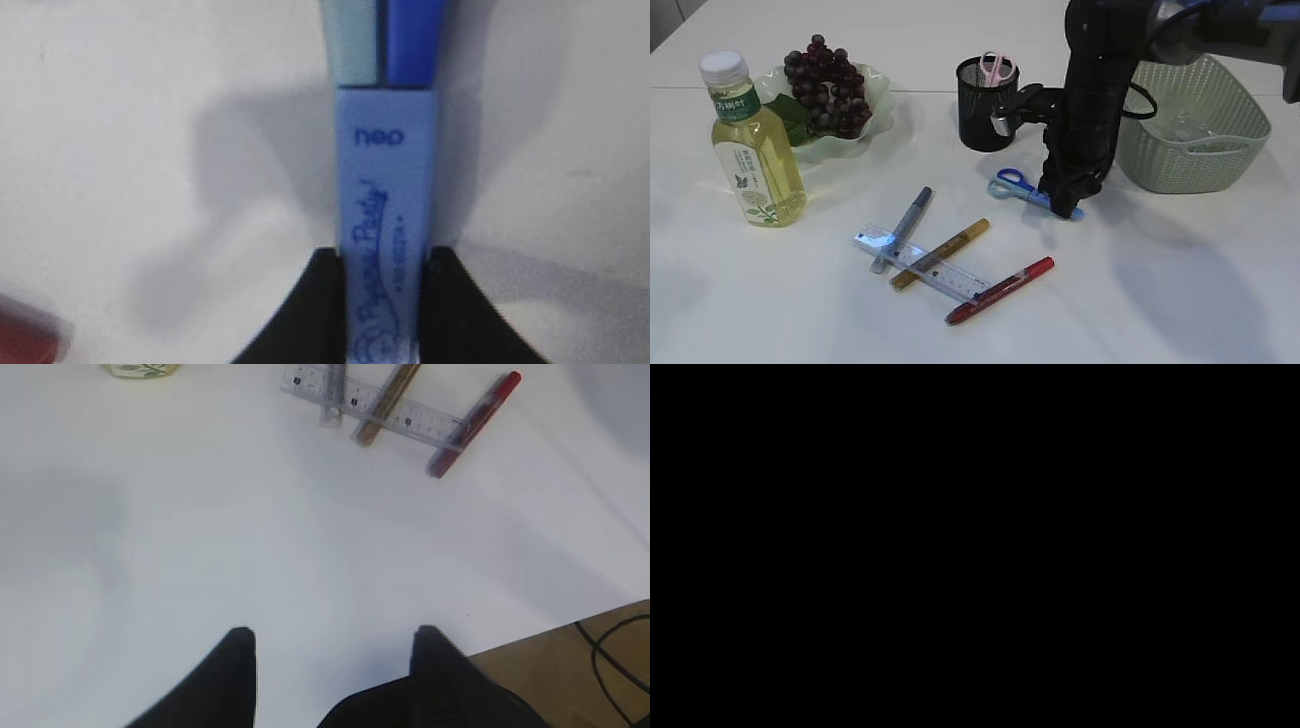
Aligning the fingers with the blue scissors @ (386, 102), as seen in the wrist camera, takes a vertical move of 38 mm up.
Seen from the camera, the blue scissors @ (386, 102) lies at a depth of 100 mm.
